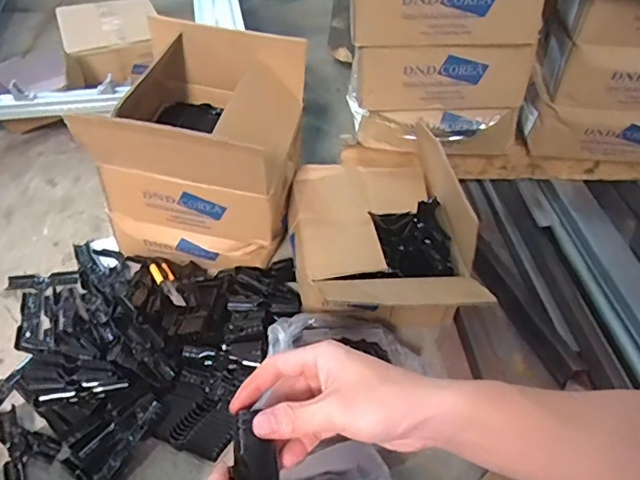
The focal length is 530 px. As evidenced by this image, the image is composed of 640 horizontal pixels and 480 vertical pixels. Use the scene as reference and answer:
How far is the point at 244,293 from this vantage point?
0.986 metres

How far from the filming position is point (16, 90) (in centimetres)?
117.1

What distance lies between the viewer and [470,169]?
1141 millimetres

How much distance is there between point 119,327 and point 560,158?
0.928m

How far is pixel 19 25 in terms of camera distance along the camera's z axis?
69.86 inches

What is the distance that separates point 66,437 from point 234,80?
0.668 metres

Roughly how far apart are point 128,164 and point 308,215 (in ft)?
1.135

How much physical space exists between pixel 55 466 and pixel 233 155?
0.529 metres

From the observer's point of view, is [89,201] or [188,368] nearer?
[188,368]

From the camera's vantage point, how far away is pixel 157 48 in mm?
993

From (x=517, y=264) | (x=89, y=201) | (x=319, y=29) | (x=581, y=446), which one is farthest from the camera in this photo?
(x=319, y=29)

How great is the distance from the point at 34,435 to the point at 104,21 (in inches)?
46.11

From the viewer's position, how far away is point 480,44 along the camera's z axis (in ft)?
2.872

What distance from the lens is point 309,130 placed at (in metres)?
1.422

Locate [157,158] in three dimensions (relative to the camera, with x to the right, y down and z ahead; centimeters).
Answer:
(-25.3, -12.7, 81.4)

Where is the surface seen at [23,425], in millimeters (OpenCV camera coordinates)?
(-460, 287, 827)

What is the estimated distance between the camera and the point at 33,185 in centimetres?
121.7

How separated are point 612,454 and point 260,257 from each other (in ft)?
2.341

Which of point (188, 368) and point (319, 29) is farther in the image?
point (319, 29)

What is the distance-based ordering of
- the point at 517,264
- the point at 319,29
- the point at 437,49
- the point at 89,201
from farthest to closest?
1. the point at 319,29
2. the point at 89,201
3. the point at 517,264
4. the point at 437,49

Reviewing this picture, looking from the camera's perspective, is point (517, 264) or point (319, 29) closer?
point (517, 264)

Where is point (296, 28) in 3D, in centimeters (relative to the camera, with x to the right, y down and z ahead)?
(-8.4, -75.5, 184.5)

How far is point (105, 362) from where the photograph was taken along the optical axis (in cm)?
85.5
